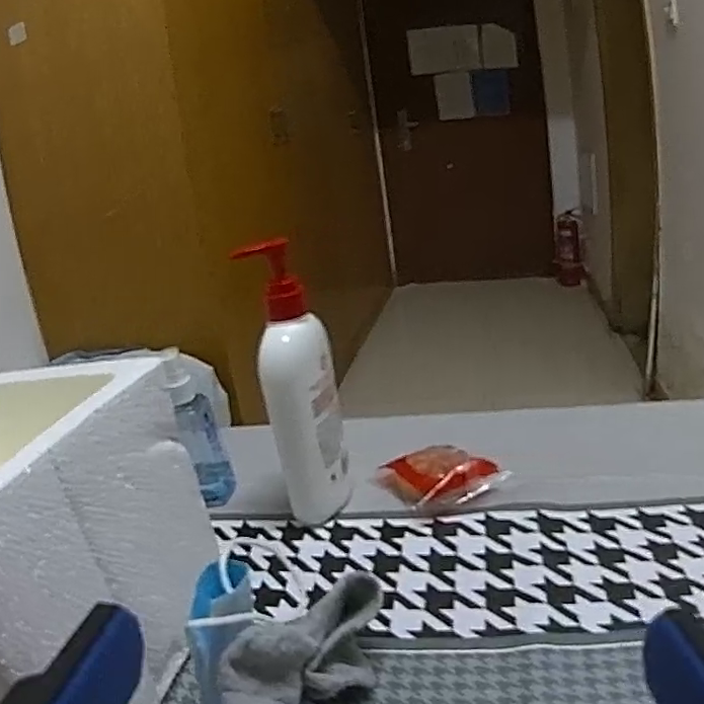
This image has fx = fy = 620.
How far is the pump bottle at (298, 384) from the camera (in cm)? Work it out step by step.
True size ≈ 20.0 cm
Opposite edges: (270, 240), (326, 520)
Apparent size = √((326 - 270)² + (520 - 240)²) = 286 px
Distance = focal length · true size / apparent size = 620 · 20.0 / 286 = 43.4 cm
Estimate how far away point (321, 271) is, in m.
2.42
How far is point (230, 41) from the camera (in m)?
1.50
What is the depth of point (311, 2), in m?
2.24
